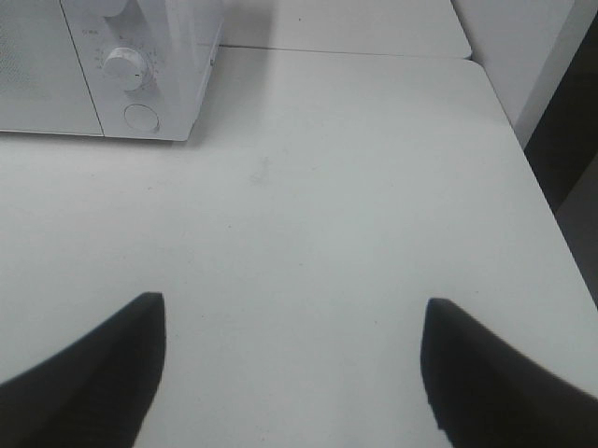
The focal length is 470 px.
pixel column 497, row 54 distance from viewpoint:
65.3 centimetres
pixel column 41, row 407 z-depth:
6.4 centimetres
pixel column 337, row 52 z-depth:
69.8 centimetres
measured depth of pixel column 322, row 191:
49.8 centimetres
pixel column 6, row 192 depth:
47.9 centimetres
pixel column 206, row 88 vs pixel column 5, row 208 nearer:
pixel column 5, row 208
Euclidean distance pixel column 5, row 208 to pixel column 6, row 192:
2.3 centimetres
